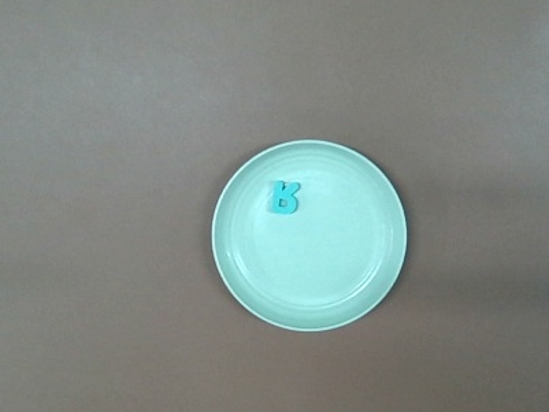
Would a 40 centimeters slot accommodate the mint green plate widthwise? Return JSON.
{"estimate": true}
